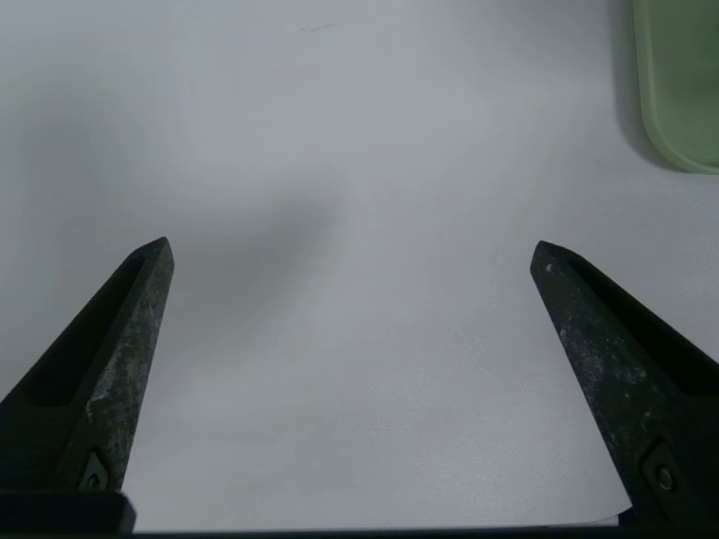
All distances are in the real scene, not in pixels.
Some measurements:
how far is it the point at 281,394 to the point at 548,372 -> 133 millimetres
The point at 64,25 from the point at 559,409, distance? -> 322 millimetres
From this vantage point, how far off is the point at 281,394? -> 243 millimetres
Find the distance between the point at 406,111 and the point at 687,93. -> 135 millimetres
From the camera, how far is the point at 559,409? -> 246 millimetres
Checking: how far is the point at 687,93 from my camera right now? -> 246 millimetres
